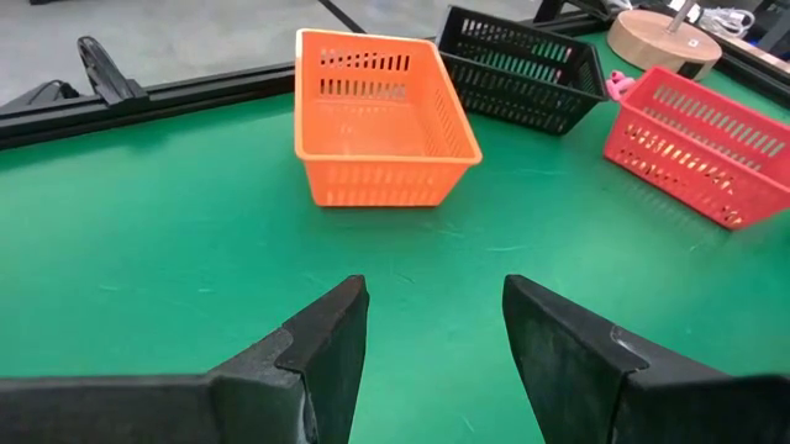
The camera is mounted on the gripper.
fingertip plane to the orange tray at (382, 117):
267 millimetres
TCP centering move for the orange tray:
left by 25 millimetres and up by 24 millimetres
